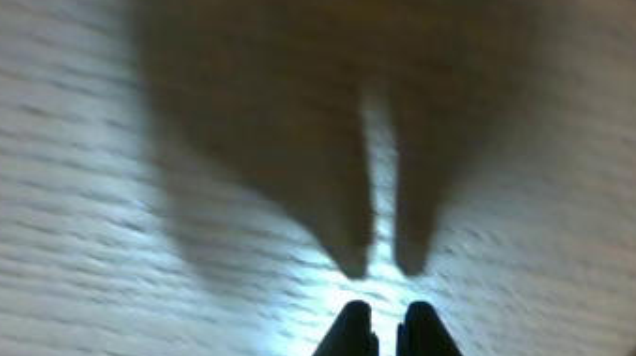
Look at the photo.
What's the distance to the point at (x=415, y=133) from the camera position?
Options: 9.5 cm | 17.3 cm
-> 9.5 cm
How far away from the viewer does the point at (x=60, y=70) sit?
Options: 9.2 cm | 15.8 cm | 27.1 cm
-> 9.2 cm
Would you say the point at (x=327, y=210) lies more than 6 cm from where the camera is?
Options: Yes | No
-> Yes
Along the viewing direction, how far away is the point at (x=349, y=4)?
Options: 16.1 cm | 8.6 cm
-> 8.6 cm
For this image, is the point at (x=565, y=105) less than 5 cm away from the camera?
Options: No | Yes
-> No
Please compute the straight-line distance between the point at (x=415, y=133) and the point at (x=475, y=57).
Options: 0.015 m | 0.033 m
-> 0.015 m
